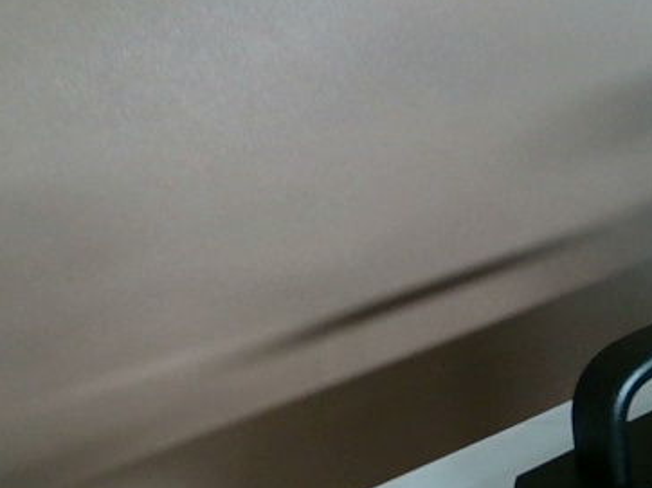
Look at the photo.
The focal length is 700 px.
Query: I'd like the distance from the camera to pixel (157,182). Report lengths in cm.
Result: About 27.7 centimetres.
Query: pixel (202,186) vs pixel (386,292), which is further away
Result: Pixel (386,292).
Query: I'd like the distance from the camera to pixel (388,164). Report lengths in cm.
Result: About 31.9 centimetres.
